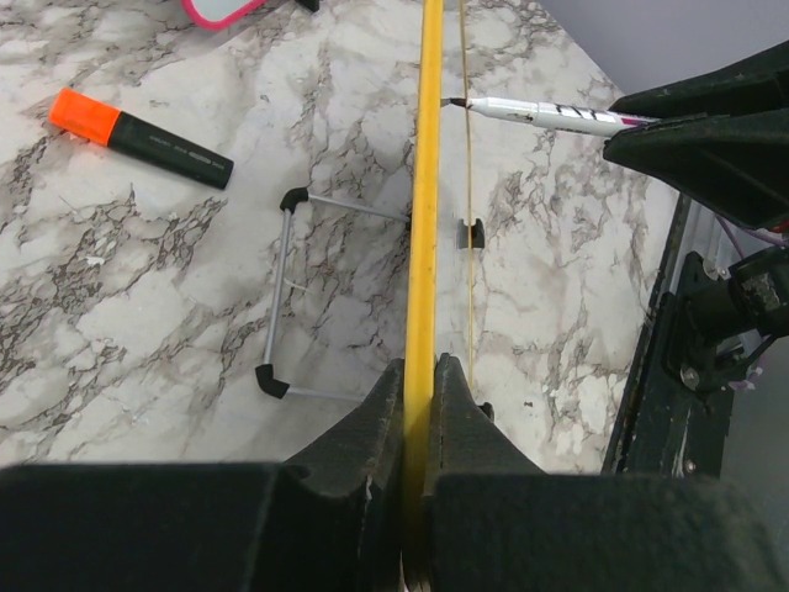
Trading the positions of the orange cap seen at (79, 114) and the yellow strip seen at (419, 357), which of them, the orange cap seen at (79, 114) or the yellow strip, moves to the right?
the orange cap
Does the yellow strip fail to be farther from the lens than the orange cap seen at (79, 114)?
yes
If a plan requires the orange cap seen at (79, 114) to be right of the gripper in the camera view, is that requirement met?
no
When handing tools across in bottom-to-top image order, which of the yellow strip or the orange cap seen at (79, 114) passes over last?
the orange cap
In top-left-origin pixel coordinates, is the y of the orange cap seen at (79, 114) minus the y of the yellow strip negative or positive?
negative
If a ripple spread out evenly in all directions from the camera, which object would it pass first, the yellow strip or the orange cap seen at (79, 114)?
the yellow strip
